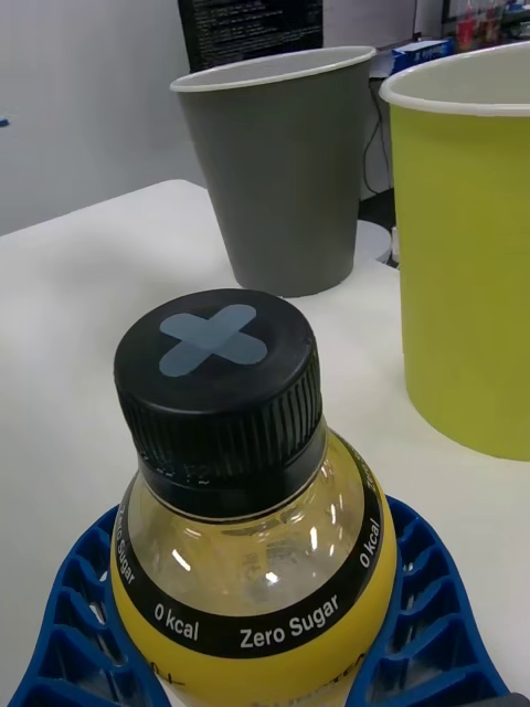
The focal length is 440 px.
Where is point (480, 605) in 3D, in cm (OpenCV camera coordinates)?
(12.3, 13.9, 23.9)

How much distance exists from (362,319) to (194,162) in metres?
1.73

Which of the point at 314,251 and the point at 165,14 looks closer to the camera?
the point at 314,251

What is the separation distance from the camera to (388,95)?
0.23 meters

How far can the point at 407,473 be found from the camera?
0.31m

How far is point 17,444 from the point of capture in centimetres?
39.0

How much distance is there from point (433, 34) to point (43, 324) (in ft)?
7.72

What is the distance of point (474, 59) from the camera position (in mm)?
298

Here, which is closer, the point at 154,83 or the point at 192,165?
the point at 154,83

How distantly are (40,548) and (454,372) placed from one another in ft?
1.02

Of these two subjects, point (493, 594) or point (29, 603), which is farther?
point (29, 603)

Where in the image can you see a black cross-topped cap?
[221, 376]

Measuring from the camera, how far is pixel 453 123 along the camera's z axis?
0.19m

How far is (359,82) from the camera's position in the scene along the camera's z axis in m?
0.39

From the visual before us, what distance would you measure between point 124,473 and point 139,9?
6.013 ft

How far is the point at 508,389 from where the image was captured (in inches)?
10.49

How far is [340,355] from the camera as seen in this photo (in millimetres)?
428

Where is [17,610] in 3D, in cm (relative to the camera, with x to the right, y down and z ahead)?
(-15.3, 16.0, 27.1)
